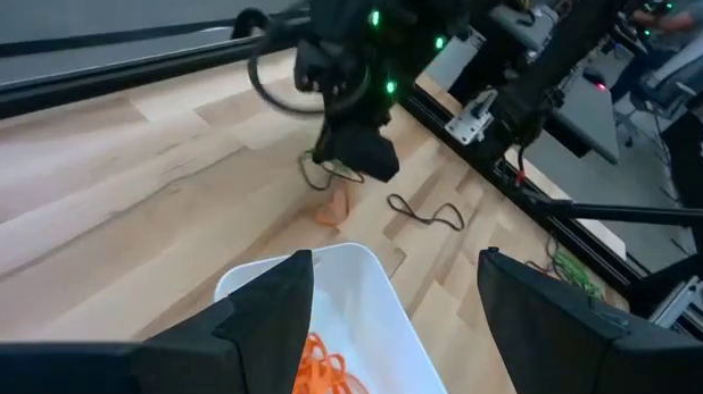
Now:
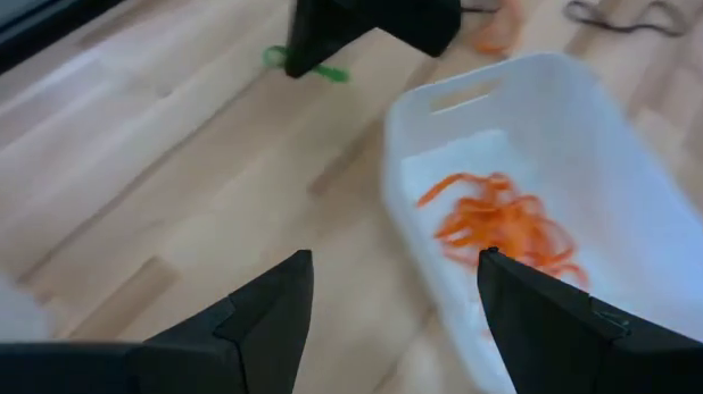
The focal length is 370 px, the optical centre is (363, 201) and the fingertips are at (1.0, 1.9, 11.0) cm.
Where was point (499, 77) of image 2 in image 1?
[321, 257]
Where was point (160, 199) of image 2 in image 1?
out of view
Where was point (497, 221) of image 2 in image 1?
[307, 377]
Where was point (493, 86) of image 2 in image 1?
[317, 262]
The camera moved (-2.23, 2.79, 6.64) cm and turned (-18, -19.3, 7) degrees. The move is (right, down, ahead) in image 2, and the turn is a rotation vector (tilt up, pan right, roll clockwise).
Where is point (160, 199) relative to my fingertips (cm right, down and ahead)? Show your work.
In image 1: out of view, so can't triangulate
Depth ~ 24.9 cm
Right of the camera = (x - centre x) * depth / focal length = (160 - 363) * 24.9 / 370 = -13.7 cm
Down from the camera = (y - centre y) * depth / focal length = (199 - 201) * 24.9 / 370 = -0.1 cm
Offset = (right, down, depth) - fingertips = (-13.7, -0.1, 24.9) - (1.0, 1.9, 11.0) = (-14.7, -2.0, 13.9) cm
Between the fingers? no
